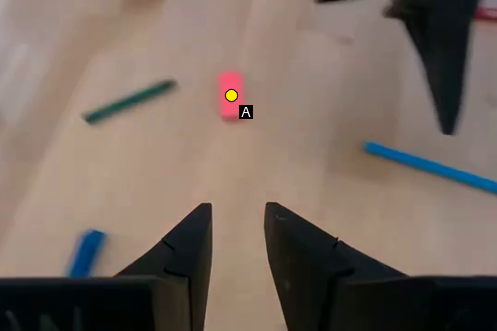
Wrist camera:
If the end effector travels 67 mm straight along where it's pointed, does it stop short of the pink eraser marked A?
Yes
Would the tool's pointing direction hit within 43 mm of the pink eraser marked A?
Yes
